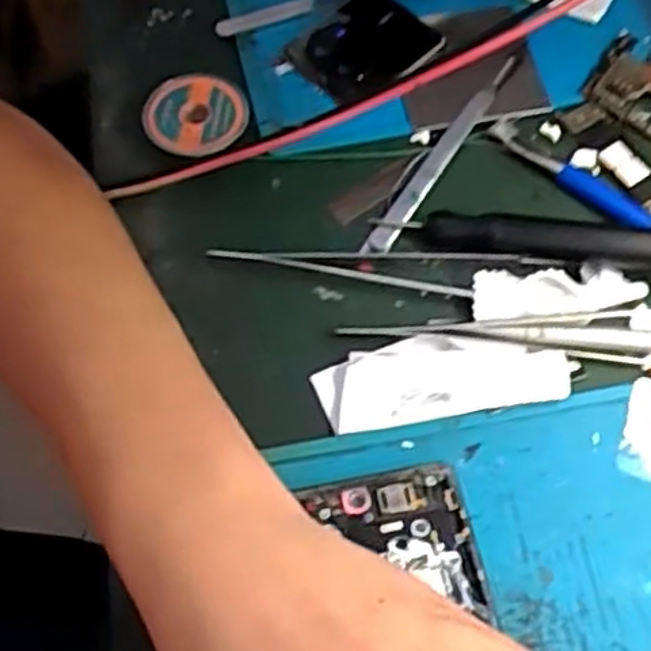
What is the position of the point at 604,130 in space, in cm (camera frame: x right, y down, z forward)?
(12.6, -8.8, 37.9)

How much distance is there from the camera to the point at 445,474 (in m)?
0.308

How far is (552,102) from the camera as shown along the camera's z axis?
1.262ft

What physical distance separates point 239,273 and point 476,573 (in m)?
0.150

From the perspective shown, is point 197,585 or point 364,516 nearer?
point 197,585

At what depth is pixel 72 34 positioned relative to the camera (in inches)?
47.68

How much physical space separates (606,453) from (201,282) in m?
0.174

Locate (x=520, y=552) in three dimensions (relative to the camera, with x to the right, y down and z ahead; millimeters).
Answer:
(70, 82, 304)

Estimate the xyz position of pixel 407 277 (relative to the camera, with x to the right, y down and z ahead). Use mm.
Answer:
(33, -20, 344)

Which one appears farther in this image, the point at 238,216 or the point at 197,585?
the point at 238,216

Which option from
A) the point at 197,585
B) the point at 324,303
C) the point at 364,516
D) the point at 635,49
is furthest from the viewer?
the point at 635,49

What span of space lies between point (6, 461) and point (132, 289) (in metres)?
0.880

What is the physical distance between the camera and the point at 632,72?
0.389 m

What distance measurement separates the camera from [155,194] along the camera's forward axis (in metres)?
0.358

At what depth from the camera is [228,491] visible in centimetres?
25.0

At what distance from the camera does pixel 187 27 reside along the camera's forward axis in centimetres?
40.4

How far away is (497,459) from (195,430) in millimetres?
119

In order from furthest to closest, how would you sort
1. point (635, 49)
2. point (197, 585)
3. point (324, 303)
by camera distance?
point (635, 49) → point (324, 303) → point (197, 585)

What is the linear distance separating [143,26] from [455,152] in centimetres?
16.3

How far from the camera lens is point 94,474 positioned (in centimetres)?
25.4

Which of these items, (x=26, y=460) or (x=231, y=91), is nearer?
(x=231, y=91)

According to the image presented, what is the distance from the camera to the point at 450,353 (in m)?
0.332

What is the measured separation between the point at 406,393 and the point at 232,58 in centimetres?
18.4
